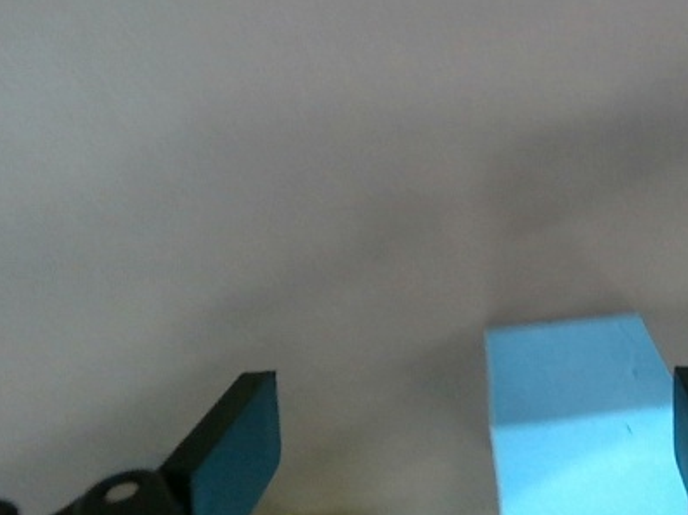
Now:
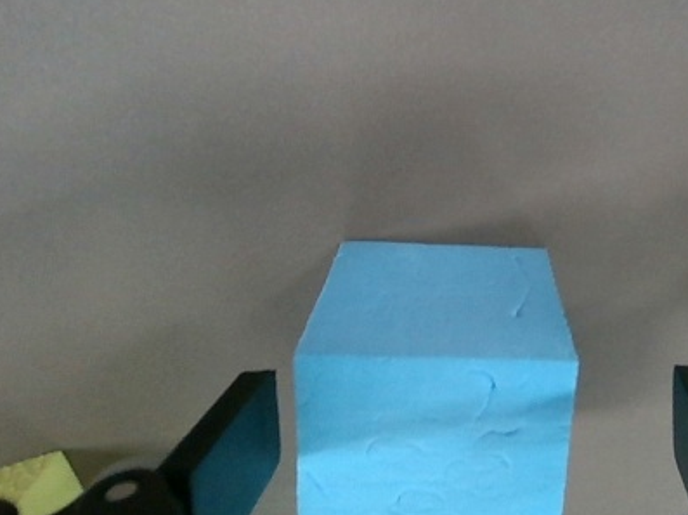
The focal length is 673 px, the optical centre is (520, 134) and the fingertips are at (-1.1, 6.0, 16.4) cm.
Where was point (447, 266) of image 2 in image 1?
[571, 341]
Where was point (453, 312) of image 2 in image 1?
[587, 379]
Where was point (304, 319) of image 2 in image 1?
[483, 399]
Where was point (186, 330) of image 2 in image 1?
[378, 412]
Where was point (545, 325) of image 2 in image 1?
[656, 379]
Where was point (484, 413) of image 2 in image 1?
[627, 452]
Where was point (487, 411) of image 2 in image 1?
[629, 450]
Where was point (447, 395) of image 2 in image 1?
[599, 441]
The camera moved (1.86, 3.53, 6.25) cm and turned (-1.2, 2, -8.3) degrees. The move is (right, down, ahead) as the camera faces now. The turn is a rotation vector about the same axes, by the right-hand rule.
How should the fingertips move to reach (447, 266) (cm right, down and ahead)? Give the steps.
Match in image 1: (571, 341)
Lens distortion: small
Without the rotation = (571, 341) rotated by (1.2, -2, 8.3) degrees = (518, 329)
Disparity in x = 518 − 447 = 71 px
Pixels from centre = 518 − 520 = -2 px
Depth = (focal length × move right − pixels from centre × move ahead) / disparity = (673 × 1.86 − (-2) × 6.25) / 71 = (1251.78 − (-12.5)) / 71 = 1264.28 / 71 = 17.8 cm
Right of the camera = (x − centre x) × depth / focal length = (447 − 520) × 17.8 / 673 = -1.9 cm
Down from the camera = (y − centre y) × depth / focal length = (266 − 134) × 17.8 / 673 = 3.5 cm
Offset = (right, down, depth) − fingertips = (-1.9, 3.5, 17.8) − (-1.1, 6.0, 16.4) = (-0.8, -2.5, 1.4) cm
Would the fingertips close on that exact spot? no
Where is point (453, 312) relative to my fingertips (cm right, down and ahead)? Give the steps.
Match in image 1: (587, 379)
Lens distortion: small
Without the rotation = (587, 379) rotated by (1.2, -2, 8.3) degrees = (528, 368)
Disparity in x = 528 − 453 = 75 px
Pixels from centre = 528 − 520 = 8 px
Depth = (focal length × move right − pixels from centre × move ahead) / disparity = (673 × 1.86 − 8 × 6.25) / 75 = (1251.78 − 50) / 75 = 1201.78 / 75 = 16.0 cm
Right of the camera = (x − centre x) × depth / focal length = (453 − 520) × 16.0 / 673 = -1.6 cm
Down from the camera = (y − centre y) × depth / focal length = (312 − 134) × 16.0 / 673 = 4.2 cm
Offset = (right, down, depth) − fingertips = (-1.6, 4.2, 16.0) − (-1.1, 6.0, 16.4) = (-0.5, -1.8, -0.4) cm
Would the fingertips close on that exact spot? maybe
